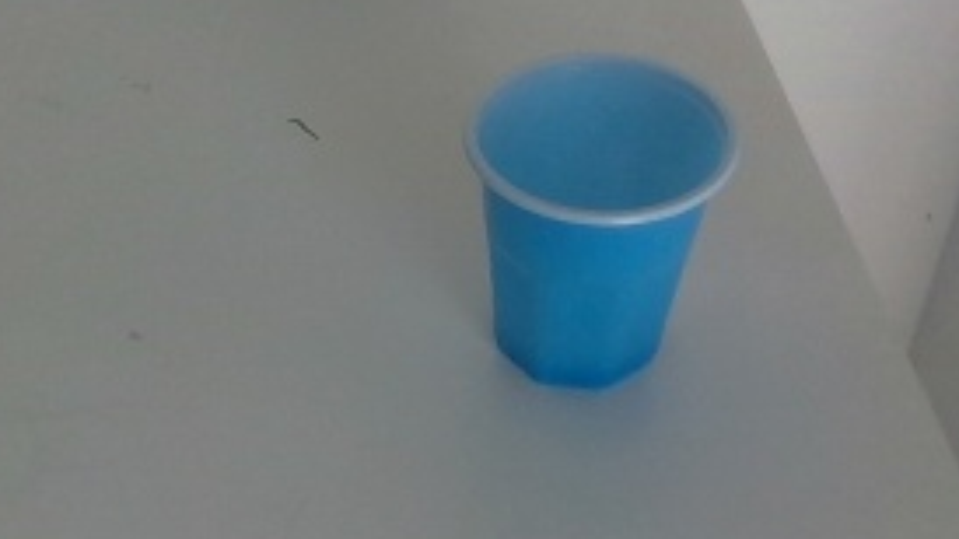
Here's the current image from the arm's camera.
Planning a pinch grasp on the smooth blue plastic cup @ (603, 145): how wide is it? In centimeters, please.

6.0 centimeters

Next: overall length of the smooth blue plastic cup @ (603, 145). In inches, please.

3.6 inches

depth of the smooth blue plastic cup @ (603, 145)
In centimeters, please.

46.1 centimeters

